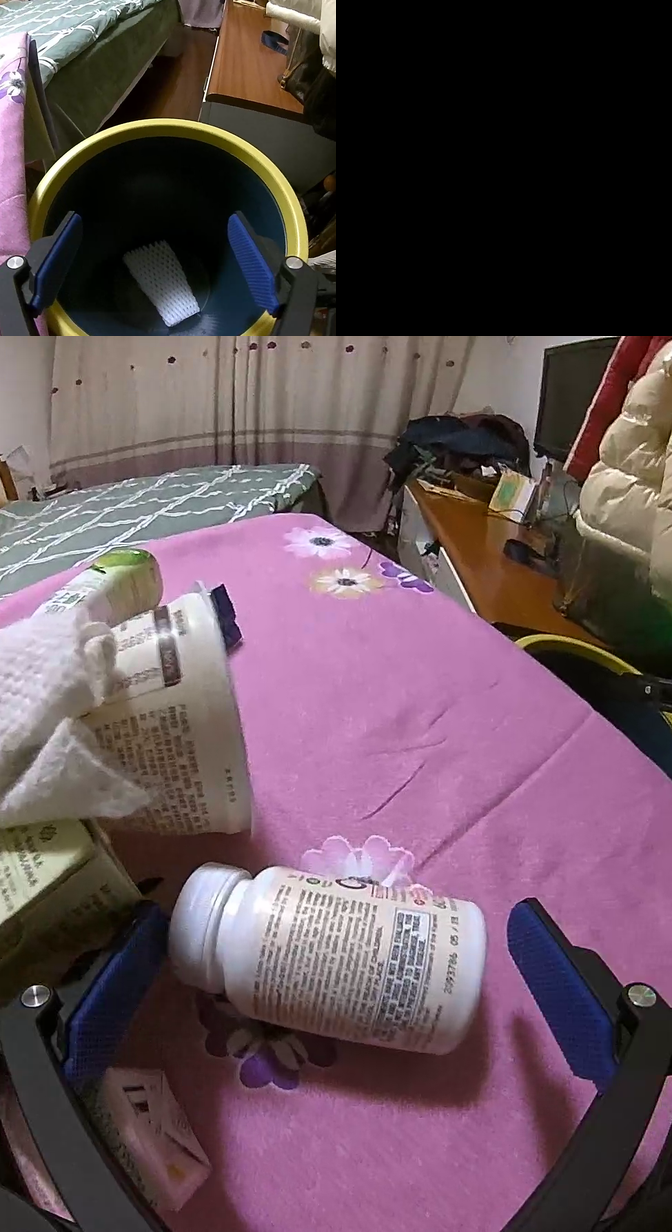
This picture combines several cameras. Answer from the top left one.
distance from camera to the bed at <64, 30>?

~779 millimeters

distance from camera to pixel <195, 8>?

~2228 millimeters

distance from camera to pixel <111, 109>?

~987 millimeters

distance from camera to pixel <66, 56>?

~646 millimeters

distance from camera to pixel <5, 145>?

~156 millimeters

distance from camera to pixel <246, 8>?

~1180 millimeters

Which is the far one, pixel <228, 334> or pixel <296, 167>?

pixel <296, 167>

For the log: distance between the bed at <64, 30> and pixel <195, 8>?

~2054 millimeters

